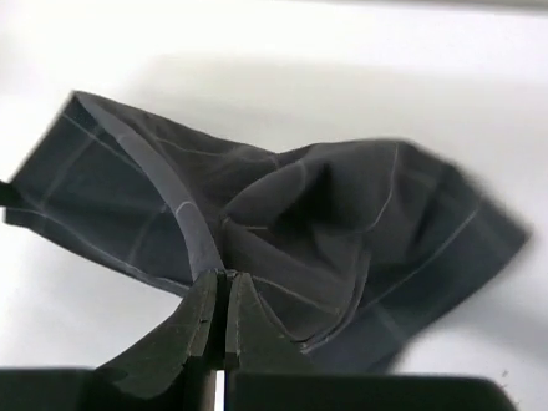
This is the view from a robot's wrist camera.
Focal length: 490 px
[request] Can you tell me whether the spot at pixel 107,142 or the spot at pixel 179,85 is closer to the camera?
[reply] Between the spot at pixel 179,85 and the spot at pixel 107,142, the nearer to the camera turns out to be the spot at pixel 107,142.
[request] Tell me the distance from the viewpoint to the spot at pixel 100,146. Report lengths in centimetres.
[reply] From where the picture was taken, the spot at pixel 100,146 is about 37.8 centimetres away.
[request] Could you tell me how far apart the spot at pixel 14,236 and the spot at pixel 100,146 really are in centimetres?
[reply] The direct distance between the spot at pixel 14,236 and the spot at pixel 100,146 works out to 30.3 centimetres.
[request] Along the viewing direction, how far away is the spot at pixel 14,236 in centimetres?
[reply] The spot at pixel 14,236 lies at roughly 59.7 centimetres from the camera.
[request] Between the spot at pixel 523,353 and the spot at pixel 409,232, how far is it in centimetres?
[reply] The distance from the spot at pixel 409,232 to the spot at pixel 523,353 is 12.2 centimetres.
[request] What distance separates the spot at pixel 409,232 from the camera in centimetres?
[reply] Along the camera's viewing axis, the spot at pixel 409,232 is 41.0 centimetres out.
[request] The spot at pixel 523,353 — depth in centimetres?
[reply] The estimated depth of the spot at pixel 523,353 from the camera is 36.8 centimetres.
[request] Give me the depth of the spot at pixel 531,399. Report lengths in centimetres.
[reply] The camera sees the spot at pixel 531,399 at a depth of 36.0 centimetres.
